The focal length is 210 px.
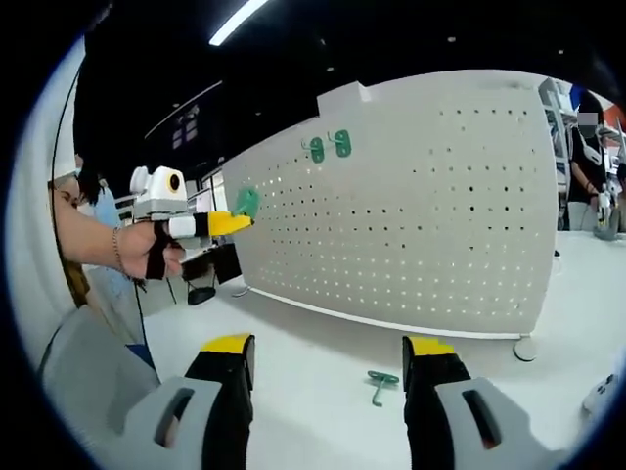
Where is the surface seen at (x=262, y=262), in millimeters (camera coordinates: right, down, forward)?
(-157, 57, 506)

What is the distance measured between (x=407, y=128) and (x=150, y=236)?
0.368m

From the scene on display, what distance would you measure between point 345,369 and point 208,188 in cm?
83.5

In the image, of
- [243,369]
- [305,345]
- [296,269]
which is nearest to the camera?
[243,369]

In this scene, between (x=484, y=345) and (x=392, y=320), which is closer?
(x=484, y=345)

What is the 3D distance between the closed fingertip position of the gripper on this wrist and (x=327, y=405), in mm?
166

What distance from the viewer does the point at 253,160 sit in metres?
0.429

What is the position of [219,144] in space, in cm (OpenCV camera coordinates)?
(-37.6, -34.3, 61.6)

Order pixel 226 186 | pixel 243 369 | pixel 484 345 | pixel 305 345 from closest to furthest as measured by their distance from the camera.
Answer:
pixel 243 369 → pixel 484 345 → pixel 305 345 → pixel 226 186

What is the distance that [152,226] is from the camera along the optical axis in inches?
7.50

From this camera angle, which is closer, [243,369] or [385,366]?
[243,369]

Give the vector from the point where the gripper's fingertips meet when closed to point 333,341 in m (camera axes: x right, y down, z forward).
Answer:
(0.003, 0.119, 0.200)

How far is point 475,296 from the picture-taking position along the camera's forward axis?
0.779 ft

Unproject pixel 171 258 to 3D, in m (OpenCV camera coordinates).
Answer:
(-0.200, 0.025, 0.216)

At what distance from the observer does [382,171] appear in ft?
0.913

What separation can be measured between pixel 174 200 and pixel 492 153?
1.391ft

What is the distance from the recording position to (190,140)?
63.3 cm

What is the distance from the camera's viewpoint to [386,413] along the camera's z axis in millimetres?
170

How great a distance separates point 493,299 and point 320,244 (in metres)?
0.312

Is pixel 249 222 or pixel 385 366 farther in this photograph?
pixel 385 366

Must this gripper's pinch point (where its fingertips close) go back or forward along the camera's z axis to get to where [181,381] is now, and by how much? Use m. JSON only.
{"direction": "back", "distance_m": 0.080}

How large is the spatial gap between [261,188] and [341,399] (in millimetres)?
425

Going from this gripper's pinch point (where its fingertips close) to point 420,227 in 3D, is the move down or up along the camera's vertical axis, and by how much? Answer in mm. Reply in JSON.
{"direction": "up", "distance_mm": 73}

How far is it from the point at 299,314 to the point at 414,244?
11.10 inches

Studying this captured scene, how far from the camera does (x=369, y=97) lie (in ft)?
0.825

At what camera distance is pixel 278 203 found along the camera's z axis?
417 millimetres

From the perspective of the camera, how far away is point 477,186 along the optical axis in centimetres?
20.6
